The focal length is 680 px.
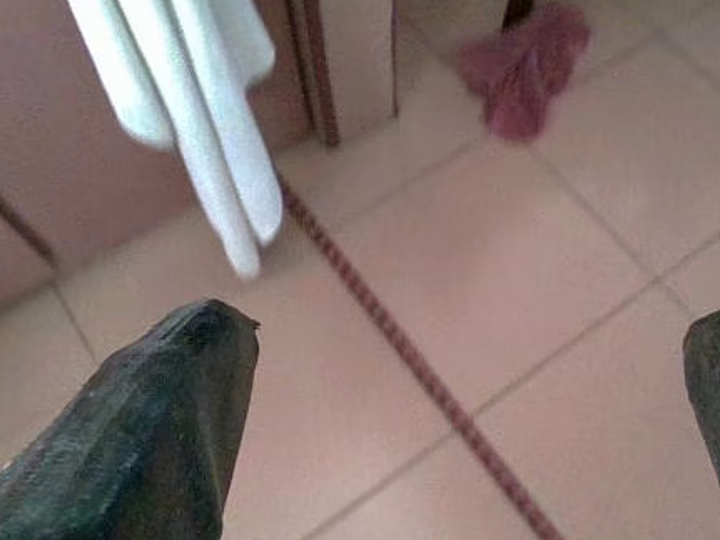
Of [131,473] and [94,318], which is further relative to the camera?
[94,318]

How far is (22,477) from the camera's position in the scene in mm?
63

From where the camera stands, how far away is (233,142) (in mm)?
644

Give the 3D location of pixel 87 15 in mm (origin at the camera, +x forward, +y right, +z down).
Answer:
(517, -196, -184)

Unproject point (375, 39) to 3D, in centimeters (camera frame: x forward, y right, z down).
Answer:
(80.7, 2.0, -27.2)

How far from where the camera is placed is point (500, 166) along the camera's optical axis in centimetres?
91.5

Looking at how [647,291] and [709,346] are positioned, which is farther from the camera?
[647,291]

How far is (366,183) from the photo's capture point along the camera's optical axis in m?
0.921

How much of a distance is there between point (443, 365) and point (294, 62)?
397 millimetres

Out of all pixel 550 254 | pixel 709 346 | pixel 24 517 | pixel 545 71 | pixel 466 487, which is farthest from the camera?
pixel 545 71

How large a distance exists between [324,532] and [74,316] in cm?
42.1

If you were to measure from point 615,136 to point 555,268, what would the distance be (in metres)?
0.228

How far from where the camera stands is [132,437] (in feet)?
0.215

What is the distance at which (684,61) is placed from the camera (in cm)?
97.0

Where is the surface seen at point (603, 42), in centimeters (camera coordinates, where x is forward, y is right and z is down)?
(99.6, 37.0, -34.4)

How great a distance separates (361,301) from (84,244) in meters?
0.348

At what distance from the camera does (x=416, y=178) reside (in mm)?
918

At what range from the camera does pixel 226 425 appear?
8.5cm

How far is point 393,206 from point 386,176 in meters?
0.048

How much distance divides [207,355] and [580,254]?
82.8 centimetres

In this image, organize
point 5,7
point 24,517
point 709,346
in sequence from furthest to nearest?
point 5,7 → point 709,346 → point 24,517

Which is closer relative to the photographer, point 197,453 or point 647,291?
point 197,453

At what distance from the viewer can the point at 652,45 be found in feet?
3.238
